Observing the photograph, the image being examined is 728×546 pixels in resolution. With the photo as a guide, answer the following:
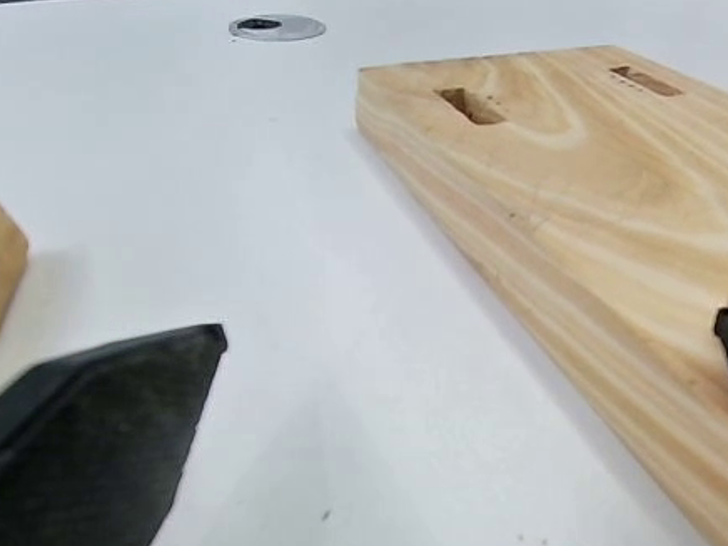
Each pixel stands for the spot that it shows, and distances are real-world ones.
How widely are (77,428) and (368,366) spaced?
0.248 feet

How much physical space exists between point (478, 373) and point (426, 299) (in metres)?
0.029

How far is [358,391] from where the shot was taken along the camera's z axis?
0.412 ft

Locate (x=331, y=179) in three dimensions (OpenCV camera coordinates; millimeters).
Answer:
(-12, -36, 201)

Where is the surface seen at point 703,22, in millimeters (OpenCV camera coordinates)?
(281, -209, 399)

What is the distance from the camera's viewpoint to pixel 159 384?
80mm

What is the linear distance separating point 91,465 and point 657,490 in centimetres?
10.3

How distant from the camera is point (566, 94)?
208 millimetres

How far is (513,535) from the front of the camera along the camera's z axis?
95 mm

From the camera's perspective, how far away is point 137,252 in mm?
175

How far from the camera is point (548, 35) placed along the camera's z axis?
13.95 inches

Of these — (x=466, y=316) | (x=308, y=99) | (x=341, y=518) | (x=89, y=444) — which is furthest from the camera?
(x=308, y=99)

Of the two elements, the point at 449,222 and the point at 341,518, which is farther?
the point at 449,222

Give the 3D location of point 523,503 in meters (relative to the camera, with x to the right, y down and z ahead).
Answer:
(0.033, 0.049, 0.099)

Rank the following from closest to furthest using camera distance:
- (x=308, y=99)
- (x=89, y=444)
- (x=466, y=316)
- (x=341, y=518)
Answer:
(x=89, y=444)
(x=341, y=518)
(x=466, y=316)
(x=308, y=99)

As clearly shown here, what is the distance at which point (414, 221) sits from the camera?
175 mm

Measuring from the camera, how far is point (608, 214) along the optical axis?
0.135m

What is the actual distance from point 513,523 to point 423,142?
0.126 m

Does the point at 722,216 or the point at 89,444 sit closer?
the point at 89,444

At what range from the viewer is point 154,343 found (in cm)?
8.0

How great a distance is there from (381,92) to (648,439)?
16.3cm

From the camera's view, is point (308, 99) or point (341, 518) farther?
point (308, 99)

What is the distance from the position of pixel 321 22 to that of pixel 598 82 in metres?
0.217
